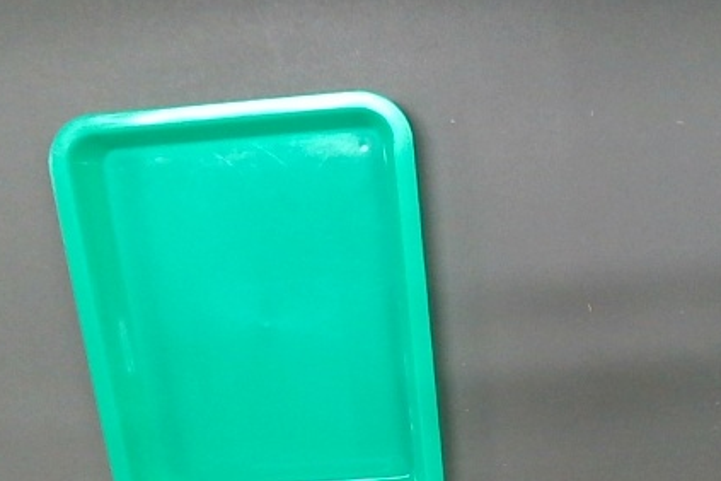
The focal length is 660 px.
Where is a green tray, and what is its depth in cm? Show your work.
Location: (244, 311)
Edges: (83, 333), (429, 302)
Apparent size = sqrt((429 - 83)^2 + (333 - 302)^2) = 347 px
Real size ≈ 26.6 cm
Depth = focal length * real size / apparent size = 660 * 26.6 / 347 = 50.6 cm
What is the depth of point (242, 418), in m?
0.544
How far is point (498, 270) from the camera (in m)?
0.512
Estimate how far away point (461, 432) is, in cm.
54.3
